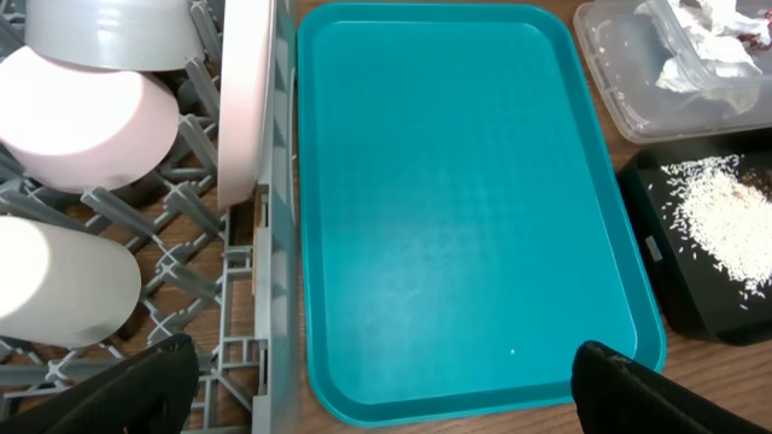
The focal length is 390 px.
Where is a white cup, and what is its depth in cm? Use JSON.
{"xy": [70, 279], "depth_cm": 22.0}
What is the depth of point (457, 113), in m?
0.402
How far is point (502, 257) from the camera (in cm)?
35.6
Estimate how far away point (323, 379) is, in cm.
29.9
